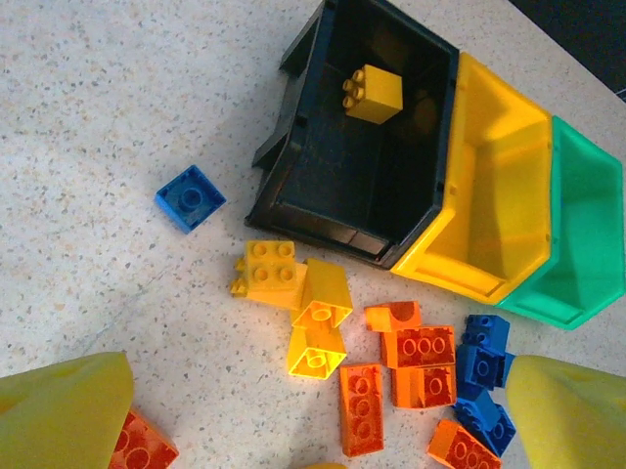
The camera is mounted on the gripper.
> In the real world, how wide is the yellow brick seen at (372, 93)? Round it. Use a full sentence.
For the yellow brick seen at (372, 93), the width is 5 cm.
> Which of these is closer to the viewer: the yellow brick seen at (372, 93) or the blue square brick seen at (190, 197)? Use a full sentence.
Comparing how far the yellow brick seen at (372, 93) and the blue square brick seen at (190, 197) are from the camera, the nearer is the blue square brick.
